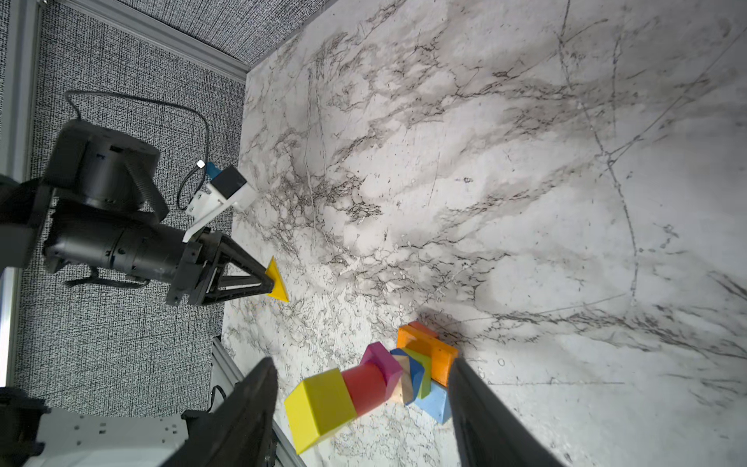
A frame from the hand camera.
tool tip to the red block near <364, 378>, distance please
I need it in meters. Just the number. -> 0.109
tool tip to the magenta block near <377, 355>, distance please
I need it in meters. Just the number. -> 0.124
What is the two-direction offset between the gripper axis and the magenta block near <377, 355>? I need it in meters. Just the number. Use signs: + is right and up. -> 0.013, -0.093
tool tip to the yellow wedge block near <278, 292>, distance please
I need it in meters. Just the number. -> 0.267
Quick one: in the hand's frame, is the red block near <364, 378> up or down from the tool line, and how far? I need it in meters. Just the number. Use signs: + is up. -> -0.090
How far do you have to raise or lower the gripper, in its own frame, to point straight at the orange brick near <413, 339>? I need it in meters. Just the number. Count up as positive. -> -0.118
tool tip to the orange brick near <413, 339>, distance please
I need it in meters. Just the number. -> 0.173
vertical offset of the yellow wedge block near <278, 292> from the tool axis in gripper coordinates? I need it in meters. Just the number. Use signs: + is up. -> -0.137
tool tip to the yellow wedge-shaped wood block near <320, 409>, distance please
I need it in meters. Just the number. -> 0.083
